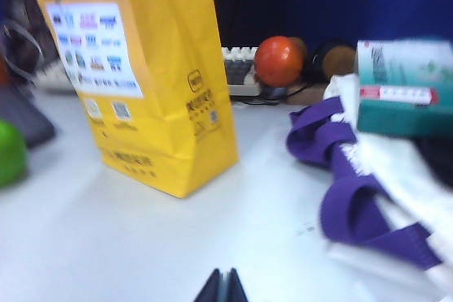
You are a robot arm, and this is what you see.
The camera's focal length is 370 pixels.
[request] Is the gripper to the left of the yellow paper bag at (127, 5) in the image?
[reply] No.
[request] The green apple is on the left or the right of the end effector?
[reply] Left.
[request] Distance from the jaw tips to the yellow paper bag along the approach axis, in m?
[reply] Around 0.248 metres.
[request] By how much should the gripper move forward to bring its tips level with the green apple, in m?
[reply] Around 0.290 metres.
